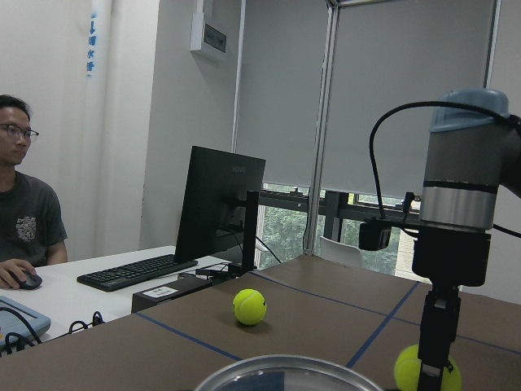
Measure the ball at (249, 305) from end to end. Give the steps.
True size ≈ 6.5 cm
Endpoints: (246, 289), (253, 324)
Size in the image = √((253 − 246)² + (324 − 289)²) = 36 px
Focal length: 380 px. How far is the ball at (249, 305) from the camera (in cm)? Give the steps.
Depth = focal length × true size ÷ size in the image = 380 × 6.5 ÷ 36 = 68.6 cm
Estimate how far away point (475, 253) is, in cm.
38.2
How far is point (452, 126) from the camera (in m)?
0.397
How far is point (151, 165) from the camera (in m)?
2.346
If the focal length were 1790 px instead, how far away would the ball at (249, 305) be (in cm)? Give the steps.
Depth = focal length × true size ÷ size in the image = 1790 × 6.5 ÷ 36 = 323.2 cm
